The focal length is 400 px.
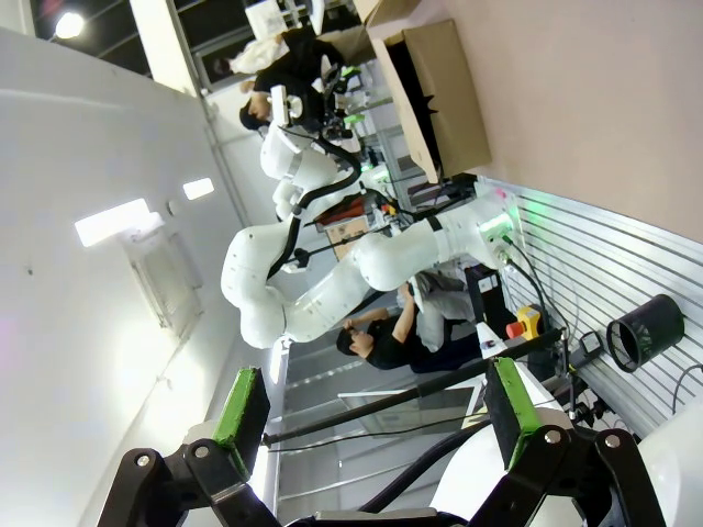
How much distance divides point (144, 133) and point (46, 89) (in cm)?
142.5

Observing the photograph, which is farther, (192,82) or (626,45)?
(192,82)

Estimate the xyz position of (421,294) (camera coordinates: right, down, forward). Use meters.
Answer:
(0.504, 0.155, 2.836)

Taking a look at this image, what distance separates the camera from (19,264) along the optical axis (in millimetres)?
1447

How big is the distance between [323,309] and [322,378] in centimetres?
349.0

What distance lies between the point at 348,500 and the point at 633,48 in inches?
138.50

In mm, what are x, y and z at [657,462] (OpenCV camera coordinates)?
(247, 153, 226)

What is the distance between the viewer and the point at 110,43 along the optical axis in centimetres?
417.5

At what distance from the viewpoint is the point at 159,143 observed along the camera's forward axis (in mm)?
3580

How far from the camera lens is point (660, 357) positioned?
48.9 cm

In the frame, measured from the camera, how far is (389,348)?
289.7 centimetres

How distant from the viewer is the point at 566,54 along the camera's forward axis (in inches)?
12.38

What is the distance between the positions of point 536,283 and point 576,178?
56.7cm

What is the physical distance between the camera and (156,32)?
14.464 ft

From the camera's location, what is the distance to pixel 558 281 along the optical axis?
2.616ft

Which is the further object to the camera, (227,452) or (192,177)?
(192,177)

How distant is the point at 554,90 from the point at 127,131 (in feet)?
11.499

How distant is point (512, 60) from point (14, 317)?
2.006 metres

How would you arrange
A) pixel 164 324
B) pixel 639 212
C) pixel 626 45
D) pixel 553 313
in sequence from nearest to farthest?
1. pixel 626 45
2. pixel 639 212
3. pixel 553 313
4. pixel 164 324

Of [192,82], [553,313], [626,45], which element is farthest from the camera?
[192,82]

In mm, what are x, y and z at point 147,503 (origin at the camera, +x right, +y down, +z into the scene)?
(-48, 55, 75)

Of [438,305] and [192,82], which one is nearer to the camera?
[438,305]

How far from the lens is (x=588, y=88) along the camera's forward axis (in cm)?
30.7
